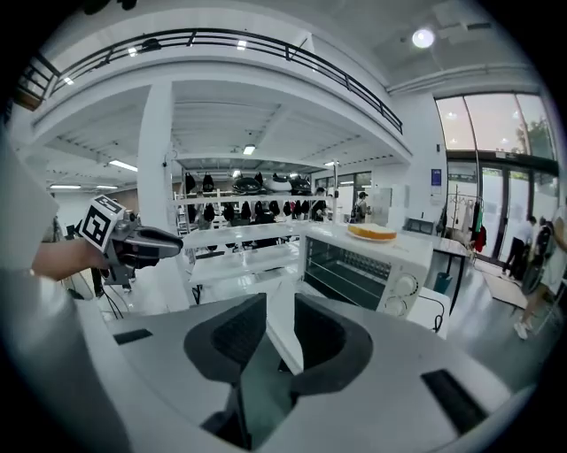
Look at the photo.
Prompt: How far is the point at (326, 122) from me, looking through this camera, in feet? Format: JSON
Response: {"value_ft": 6.8}

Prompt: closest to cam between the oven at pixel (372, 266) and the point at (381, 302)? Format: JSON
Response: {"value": "point at (381, 302)"}

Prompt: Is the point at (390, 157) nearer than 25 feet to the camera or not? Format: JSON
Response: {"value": true}

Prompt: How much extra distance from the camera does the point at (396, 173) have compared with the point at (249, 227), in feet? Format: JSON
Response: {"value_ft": 4.5}

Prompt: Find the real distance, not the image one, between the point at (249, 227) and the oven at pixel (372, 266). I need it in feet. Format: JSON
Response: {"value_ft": 5.1}

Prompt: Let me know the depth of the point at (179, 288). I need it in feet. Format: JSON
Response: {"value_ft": 3.6}

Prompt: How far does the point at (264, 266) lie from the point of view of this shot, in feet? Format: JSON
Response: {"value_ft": 5.1}

